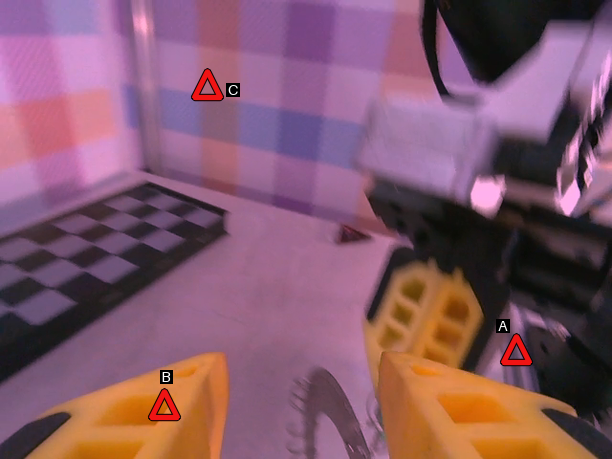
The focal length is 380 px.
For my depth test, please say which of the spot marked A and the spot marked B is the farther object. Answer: The spot marked A is further.
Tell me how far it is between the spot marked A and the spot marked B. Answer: It comes to 0.477 metres.
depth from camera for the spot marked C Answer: About 0.739 metres from the camera.
